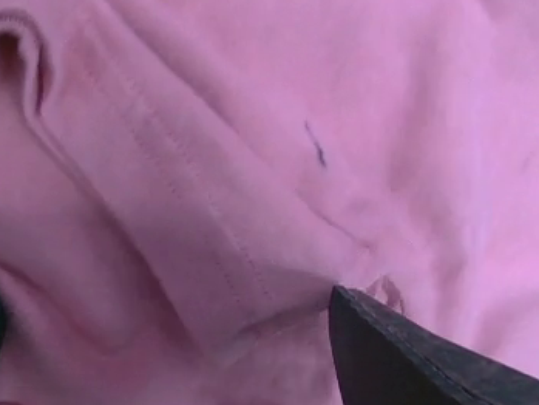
(1) Along the approach axis only, how far from the fingertips to the pink t-shirt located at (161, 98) (centimeters)?
Solution: 2.8 centimetres.
(2) Are you pointing at the pink t-shirt closely enough that the miss is under 2 centimetres? Return a boolean.
Solution: False
